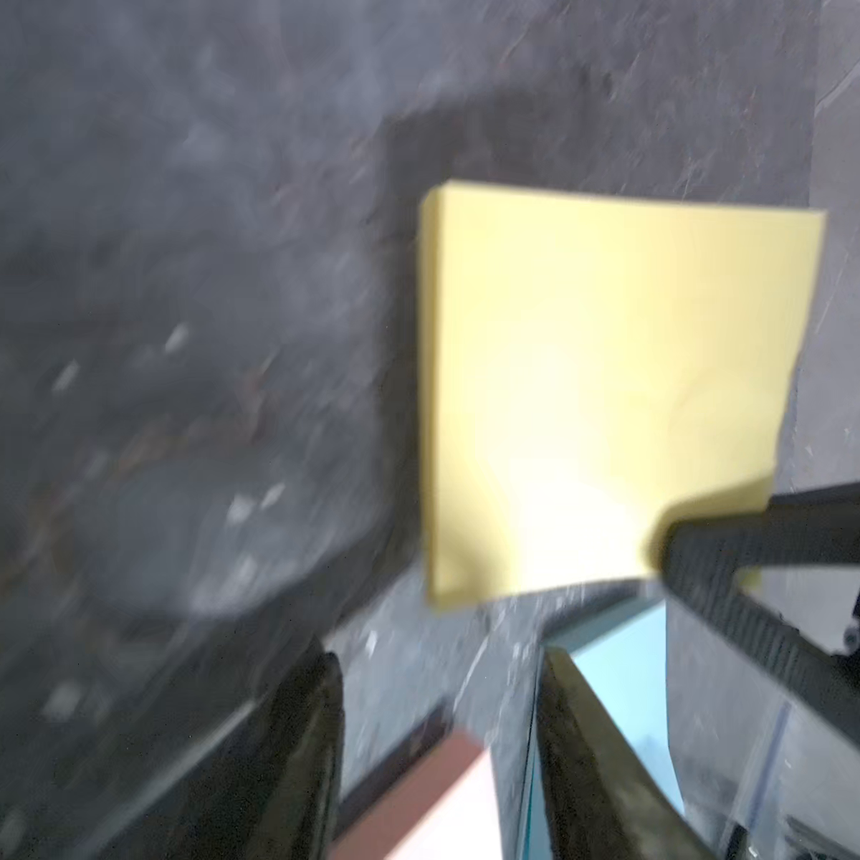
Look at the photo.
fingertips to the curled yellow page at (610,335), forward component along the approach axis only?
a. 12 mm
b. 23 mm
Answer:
b. 23 mm
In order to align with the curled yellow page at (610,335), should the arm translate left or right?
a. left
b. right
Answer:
b. right
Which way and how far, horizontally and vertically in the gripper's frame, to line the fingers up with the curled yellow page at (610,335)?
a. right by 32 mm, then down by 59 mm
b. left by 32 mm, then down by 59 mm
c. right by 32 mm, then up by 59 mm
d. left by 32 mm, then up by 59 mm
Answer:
c. right by 32 mm, then up by 59 mm
